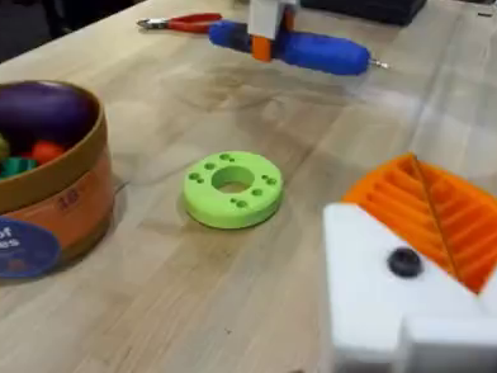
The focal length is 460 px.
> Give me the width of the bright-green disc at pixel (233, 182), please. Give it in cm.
Approximately 8.4cm.
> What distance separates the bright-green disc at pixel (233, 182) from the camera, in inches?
Approximately 16.9in.
